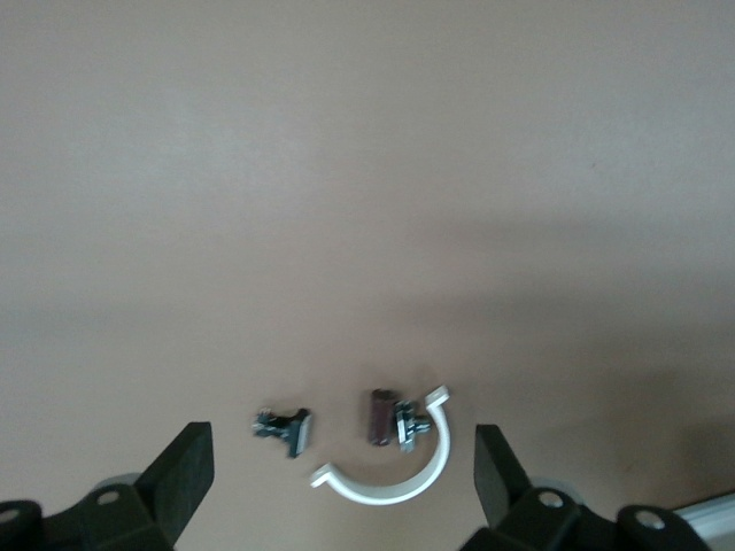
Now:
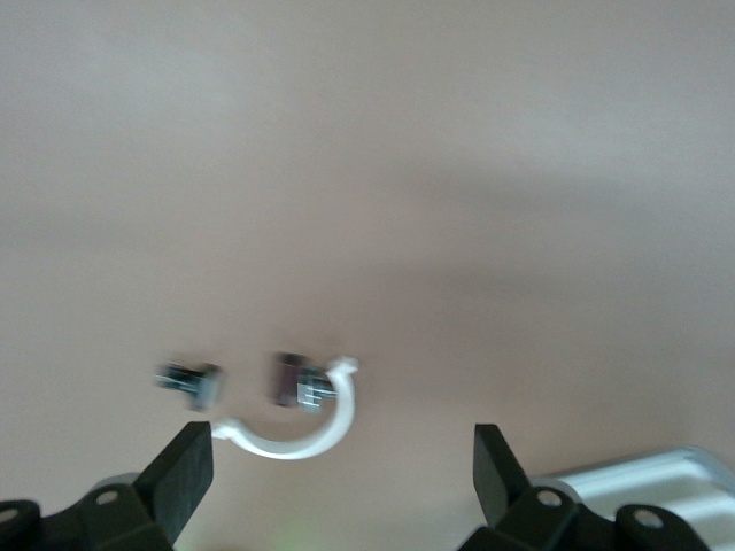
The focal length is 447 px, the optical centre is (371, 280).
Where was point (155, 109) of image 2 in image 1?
[235, 165]
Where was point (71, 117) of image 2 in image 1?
[162, 183]
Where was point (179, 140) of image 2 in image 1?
[258, 190]
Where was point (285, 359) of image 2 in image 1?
[377, 396]
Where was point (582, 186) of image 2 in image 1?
[662, 179]
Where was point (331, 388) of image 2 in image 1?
[427, 422]
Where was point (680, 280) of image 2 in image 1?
out of view
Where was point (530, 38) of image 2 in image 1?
[584, 43]
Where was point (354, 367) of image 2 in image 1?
[444, 397]
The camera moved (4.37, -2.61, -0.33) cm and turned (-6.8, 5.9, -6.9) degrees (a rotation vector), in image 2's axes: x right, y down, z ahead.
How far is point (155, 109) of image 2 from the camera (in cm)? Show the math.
Match in image 1: (235, 165)
Lens distortion: small
Without the rotation = (235, 165) rotated by (6.8, -5.9, 6.9) degrees = (196, 81)
Shift in x = 196 - 155 = 41 px
Pixels from centre = 196 - 371 = -175 px
Depth = (focal length * move right - pixels from centre * move ahead) / shift = (447 * 4.37 - (-175) * (-0.33)) / 41 = (1953.39 - 57.75) / 41 = 1895.64 / 41 = 46.2 cm
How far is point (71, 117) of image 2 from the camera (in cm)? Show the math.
Match in image 1: (162, 183)
Lens distortion: small
Without the rotation = (162, 183) rotated by (6.8, -5.9, 6.9) degrees = (112, 88)
Shift in x = 112 - 71 = 41 px
Pixels from centre = 112 - 371 = -259 px
Depth = (focal length * move right - pixels from centre * move ahead) / shift = (447 * 4.37 - (-259) * (-0.33)) / 41 = (1953.39 - 85.47) / 41 = 1867.92 / 41 = 45.6 cm
